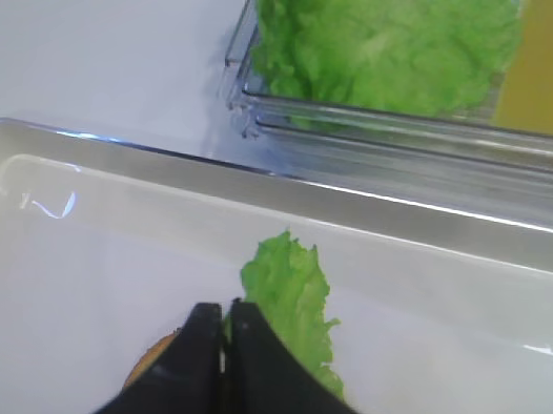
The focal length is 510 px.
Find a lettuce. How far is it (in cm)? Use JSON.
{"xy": [408, 57], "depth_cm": 22.7}
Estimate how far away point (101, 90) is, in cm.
32.0
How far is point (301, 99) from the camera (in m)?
0.205
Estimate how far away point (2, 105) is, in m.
0.340
